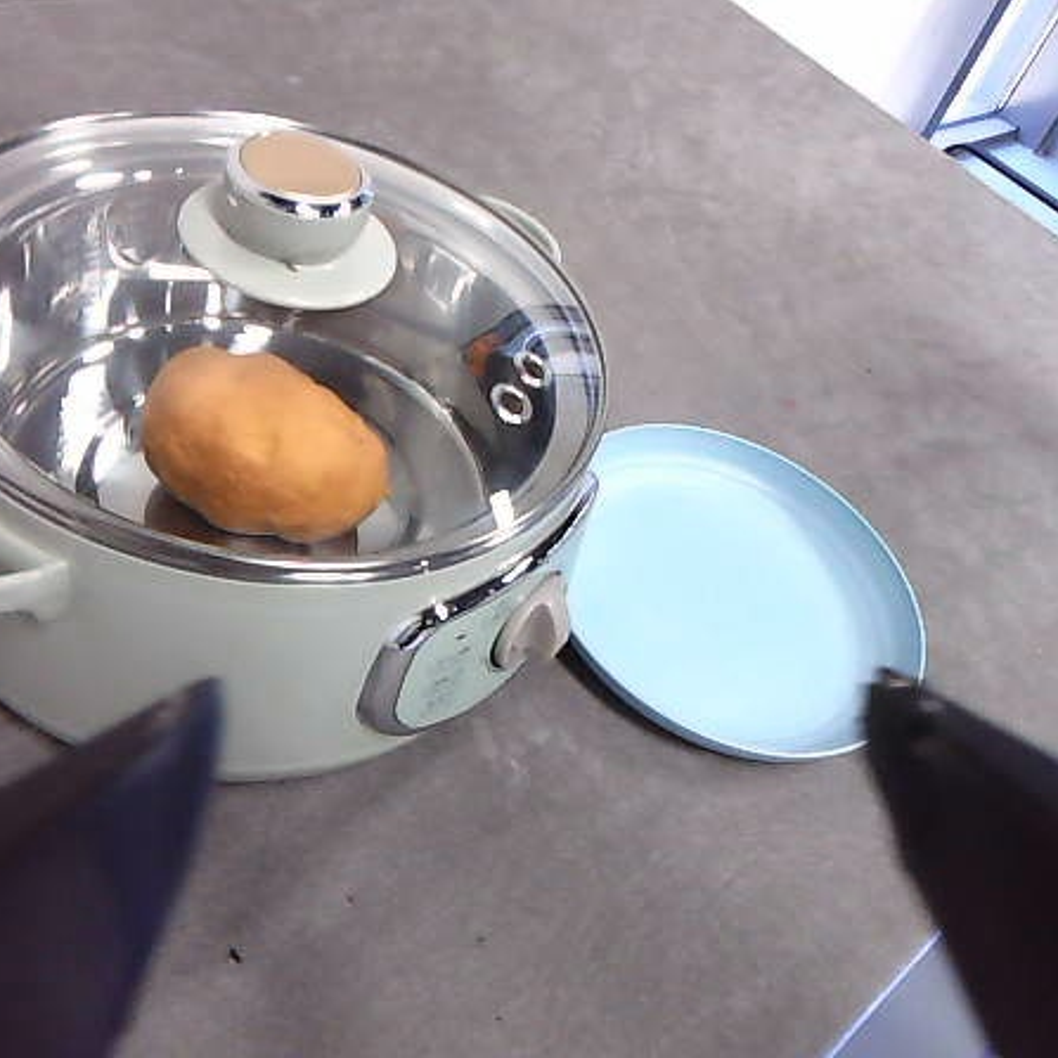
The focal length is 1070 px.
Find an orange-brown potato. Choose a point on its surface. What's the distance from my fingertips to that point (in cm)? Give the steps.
Where the fingertips would meet: at (547, 708), depth ~ 13.3 cm
Orange-brown potato: at (254, 443), depth ~ 37.6 cm
Forward = object depth - fingertip depth = 37.6 - 13.3 = 24.3 cm
Right of the fingertips ~ -10.2 cm
Down from the fingertips ~ -4.3 cm
Distance = sqrt(forward**2 + right**2 + down**2) = sqrt(24.3**2 + (-10.2)**2 + (-4.3)**2) = 26.7 cm
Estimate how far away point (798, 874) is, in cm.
44.3
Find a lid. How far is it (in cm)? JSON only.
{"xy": [43, 294], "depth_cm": 39.4}
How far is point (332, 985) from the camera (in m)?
0.364
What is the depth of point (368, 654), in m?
0.336
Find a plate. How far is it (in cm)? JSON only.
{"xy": [737, 597], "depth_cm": 53.1}
